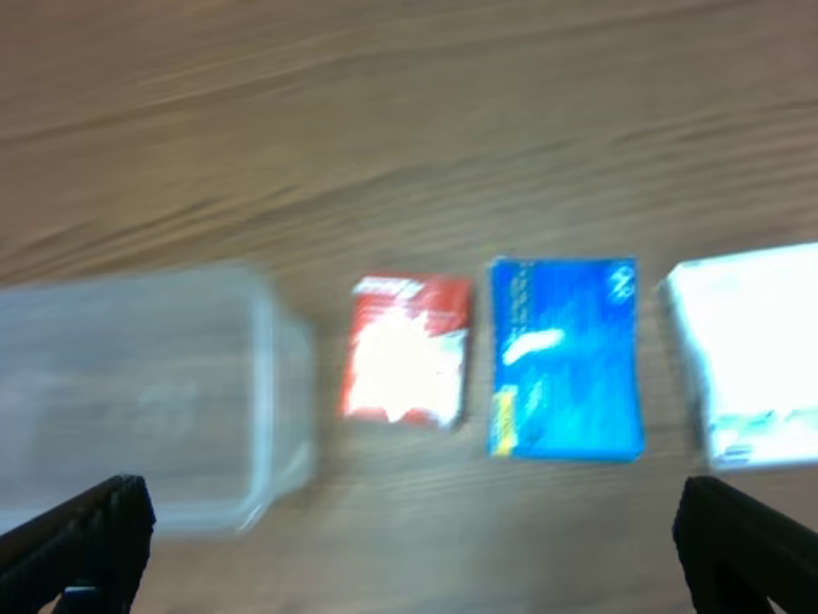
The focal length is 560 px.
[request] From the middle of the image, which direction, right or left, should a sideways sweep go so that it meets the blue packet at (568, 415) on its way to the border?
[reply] Right.
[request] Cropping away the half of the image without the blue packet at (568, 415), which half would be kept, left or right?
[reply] Right.
